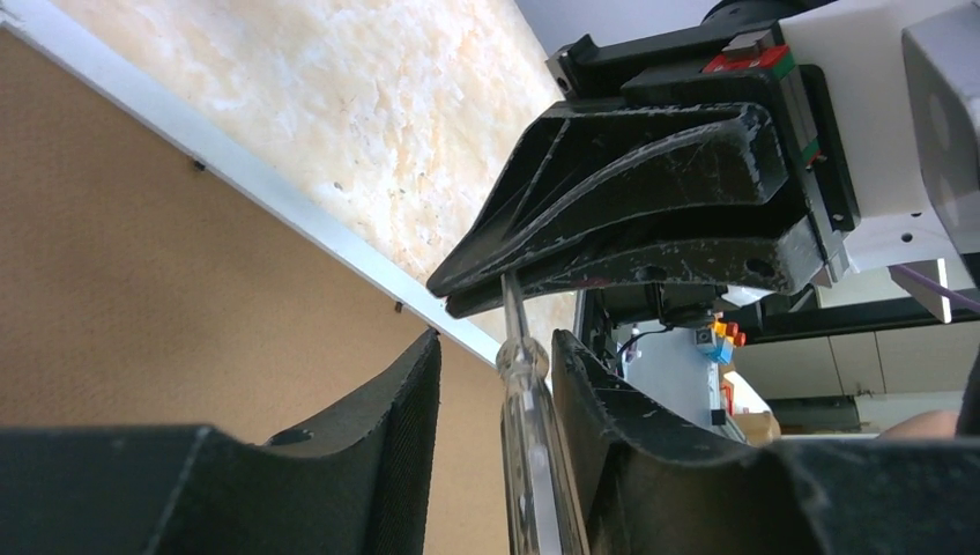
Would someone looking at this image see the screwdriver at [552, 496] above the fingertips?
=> no
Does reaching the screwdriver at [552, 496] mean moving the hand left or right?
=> right
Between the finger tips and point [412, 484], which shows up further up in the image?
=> the finger tips
